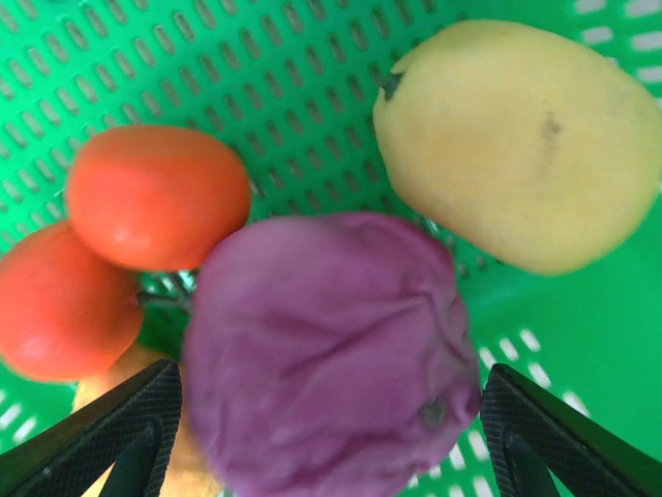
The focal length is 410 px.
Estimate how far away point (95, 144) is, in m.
0.10
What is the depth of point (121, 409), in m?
0.07
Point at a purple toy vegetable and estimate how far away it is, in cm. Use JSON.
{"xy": [322, 343], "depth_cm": 8.3}
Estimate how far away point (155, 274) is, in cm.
13.2
